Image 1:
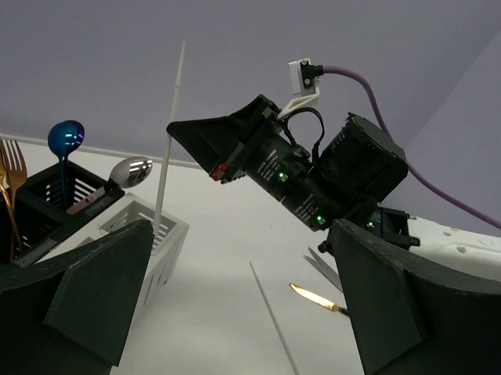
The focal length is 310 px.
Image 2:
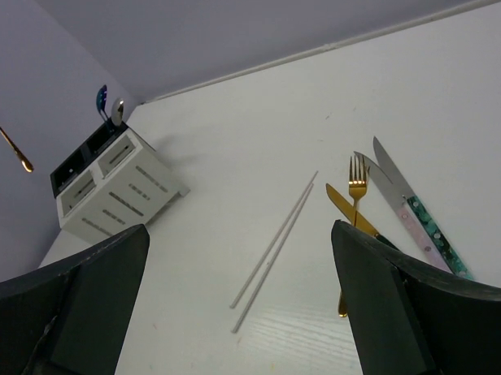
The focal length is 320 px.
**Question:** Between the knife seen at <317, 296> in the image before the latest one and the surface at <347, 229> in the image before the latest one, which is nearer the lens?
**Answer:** The surface at <347, 229> in the image before the latest one.

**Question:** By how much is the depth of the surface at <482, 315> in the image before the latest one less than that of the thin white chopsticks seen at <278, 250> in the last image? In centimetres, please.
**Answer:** 39 cm.

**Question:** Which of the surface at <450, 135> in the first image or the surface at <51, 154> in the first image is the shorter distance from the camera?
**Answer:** The surface at <51, 154> in the first image.

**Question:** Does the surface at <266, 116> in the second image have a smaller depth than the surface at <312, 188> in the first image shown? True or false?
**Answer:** False.

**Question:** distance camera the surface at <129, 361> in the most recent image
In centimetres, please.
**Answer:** 46 cm.

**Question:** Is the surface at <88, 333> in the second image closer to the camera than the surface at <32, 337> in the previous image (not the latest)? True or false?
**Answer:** False.

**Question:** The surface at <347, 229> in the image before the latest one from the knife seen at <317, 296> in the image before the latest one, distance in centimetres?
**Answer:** 54 cm.

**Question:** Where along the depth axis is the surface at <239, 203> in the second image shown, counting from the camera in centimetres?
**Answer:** 53 cm.

